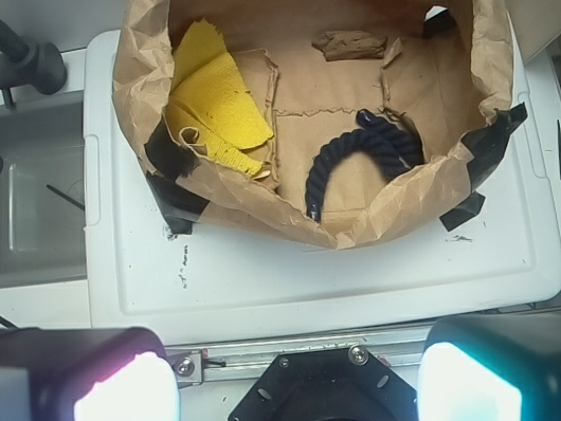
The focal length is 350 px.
Operator: Locate the black tap with one point.
Robot: (15, 62)
Operator: Give a pixel on the grey sink, and its distance along the optical axis in millimeters.
Robot: (19, 195), 374 mm
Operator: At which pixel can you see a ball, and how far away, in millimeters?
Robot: No ball in view
